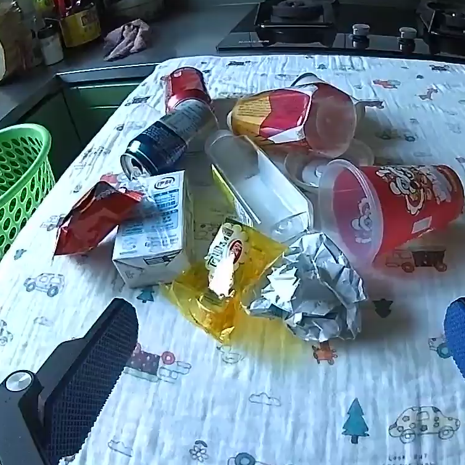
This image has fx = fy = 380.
object width the red plastic cup located at <372, 208> = 0.068 meters
the yellow wrapper located at <211, 292> depth (from camera) = 0.263 meters
the red plastic cup located at <372, 208> actual length = 0.126 meters
